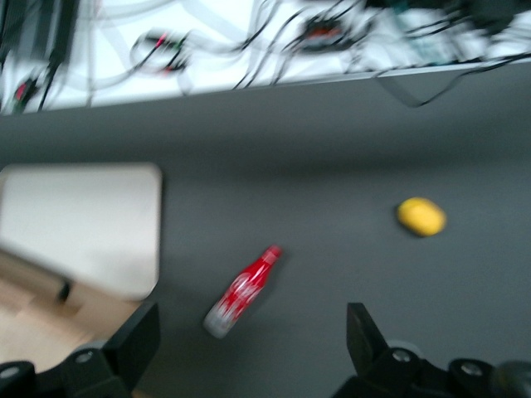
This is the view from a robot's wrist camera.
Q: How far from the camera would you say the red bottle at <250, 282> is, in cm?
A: 58.4 cm
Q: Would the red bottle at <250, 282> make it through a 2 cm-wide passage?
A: No
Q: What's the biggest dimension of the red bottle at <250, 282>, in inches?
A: 8.3 in
